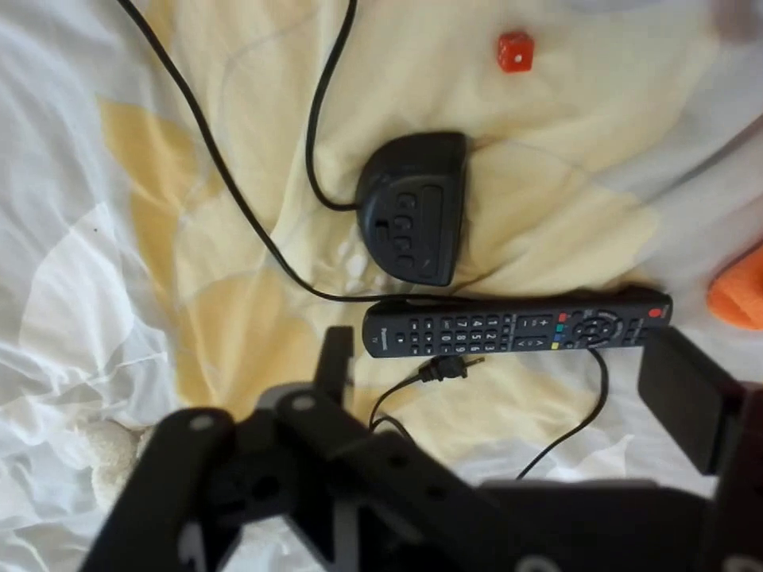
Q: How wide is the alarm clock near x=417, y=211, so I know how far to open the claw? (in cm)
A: 6.8 cm
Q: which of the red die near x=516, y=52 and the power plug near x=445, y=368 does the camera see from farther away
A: the power plug
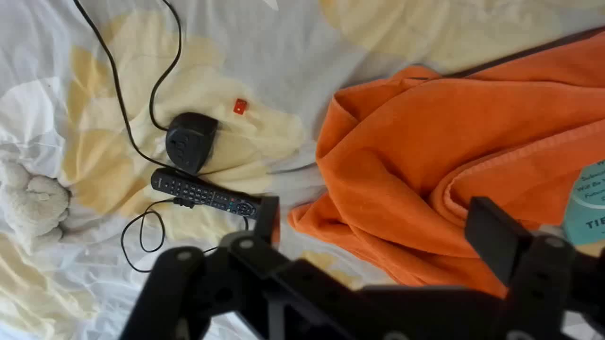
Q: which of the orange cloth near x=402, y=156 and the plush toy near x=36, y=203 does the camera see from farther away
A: the plush toy
